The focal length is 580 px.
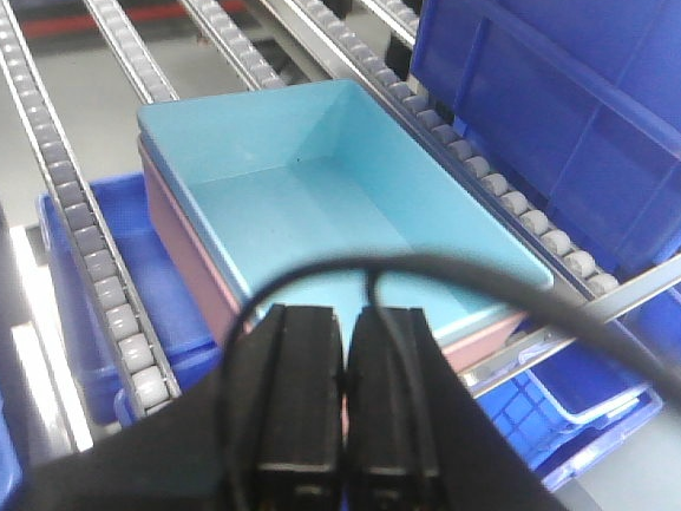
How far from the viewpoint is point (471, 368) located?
0.501 metres

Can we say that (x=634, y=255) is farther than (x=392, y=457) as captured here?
Yes

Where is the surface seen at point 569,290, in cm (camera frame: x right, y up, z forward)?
(24.0, -3.7, 62.0)

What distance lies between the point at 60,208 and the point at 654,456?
137.6cm

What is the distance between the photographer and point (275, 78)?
0.780m

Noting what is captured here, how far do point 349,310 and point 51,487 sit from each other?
47.0 cm

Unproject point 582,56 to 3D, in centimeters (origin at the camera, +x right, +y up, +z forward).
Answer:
(23.7, 19.6, 56.7)

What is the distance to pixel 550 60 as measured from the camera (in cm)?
58.7

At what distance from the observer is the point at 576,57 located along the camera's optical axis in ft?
1.878

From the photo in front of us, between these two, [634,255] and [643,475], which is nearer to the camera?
[634,255]

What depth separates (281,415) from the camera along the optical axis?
0.284 feet

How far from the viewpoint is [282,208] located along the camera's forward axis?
0.603 m

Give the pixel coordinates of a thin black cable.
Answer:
[444, 268]

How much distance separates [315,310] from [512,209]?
0.590 m

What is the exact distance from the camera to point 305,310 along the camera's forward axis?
0.115 m

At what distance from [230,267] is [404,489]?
1.119ft

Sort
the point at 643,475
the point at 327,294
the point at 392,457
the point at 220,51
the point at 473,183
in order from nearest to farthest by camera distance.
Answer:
the point at 392,457, the point at 327,294, the point at 473,183, the point at 220,51, the point at 643,475

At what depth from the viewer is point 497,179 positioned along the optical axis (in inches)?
27.39
